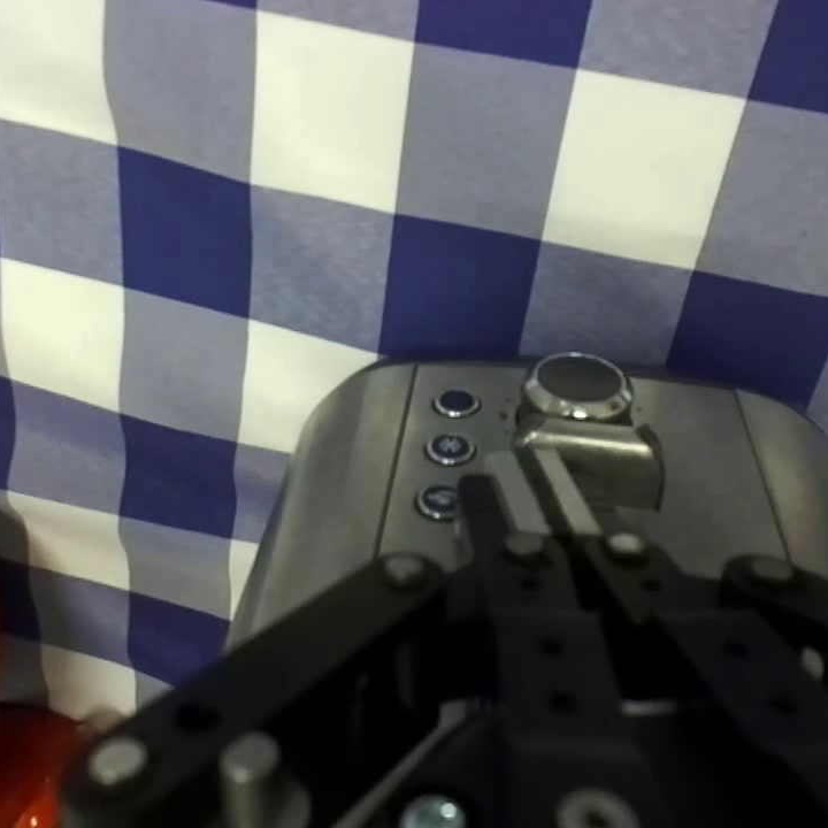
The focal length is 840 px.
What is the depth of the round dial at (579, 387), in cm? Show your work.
Real span ≈ 2.3 cm
Endpoints: (523, 387), (630, 387)
Span in the image = 630 - 523 = 107 px
Depth = focal length · real span / span in the image = 840 · 2.3 / 107 = 18.1 cm
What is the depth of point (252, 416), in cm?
28.4
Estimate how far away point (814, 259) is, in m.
0.225
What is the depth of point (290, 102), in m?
0.232
